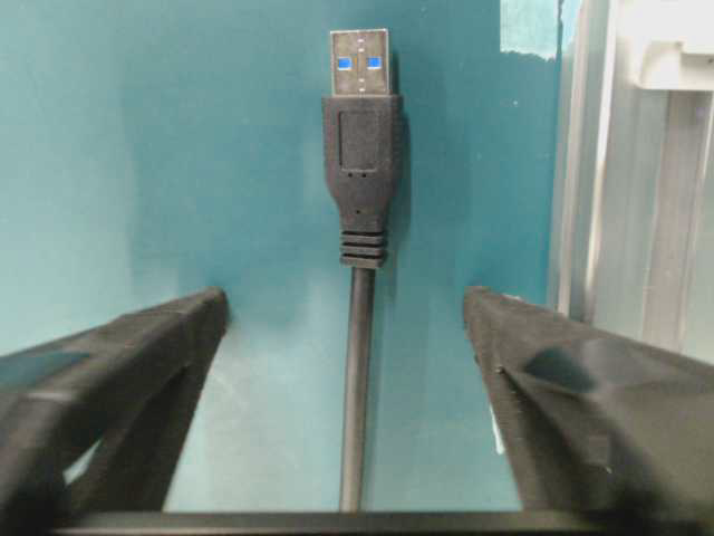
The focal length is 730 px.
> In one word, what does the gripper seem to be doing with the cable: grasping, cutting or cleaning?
Grasping
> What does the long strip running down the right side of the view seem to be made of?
It seems to be made of metal, likely aluminium.
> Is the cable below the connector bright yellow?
No, it's black or dark grey.
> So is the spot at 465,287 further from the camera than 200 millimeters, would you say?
No.
